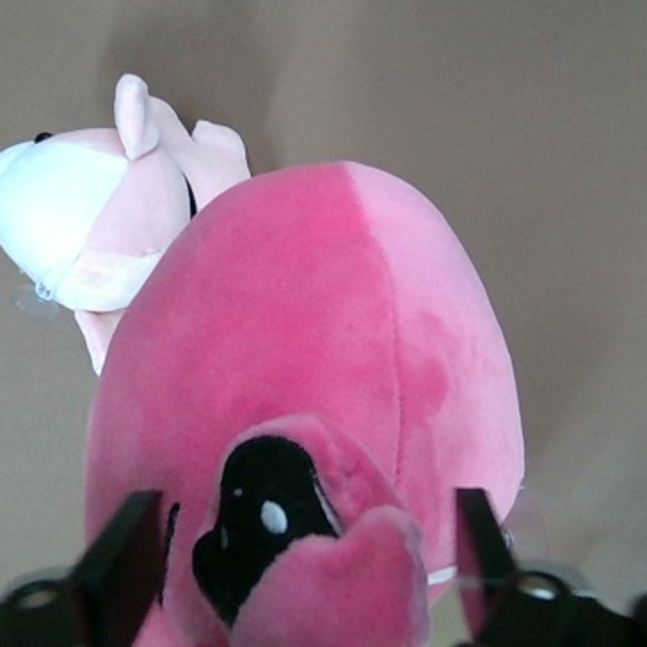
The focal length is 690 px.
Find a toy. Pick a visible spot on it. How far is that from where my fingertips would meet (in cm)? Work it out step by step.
Where the fingertips would meet: pixel (307, 514), depth: about 16.4 cm
Toy: pixel (306, 381), depth: about 15.7 cm
Ahead = object depth - fingertip depth = 15.7 - 16.4 = -0.7 cm
Right of the fingertips: about 0.0 cm
Down from the fingertips: about -3.3 cm
Straight-line distance = sqrt(ahead^2 + right^2 + down^2) = sqrt((-0.7)^2 + 0.0^2 + (-3.3)^2) = 3.4 cm
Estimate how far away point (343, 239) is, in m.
0.18
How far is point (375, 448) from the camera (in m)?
0.15
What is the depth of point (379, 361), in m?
0.16
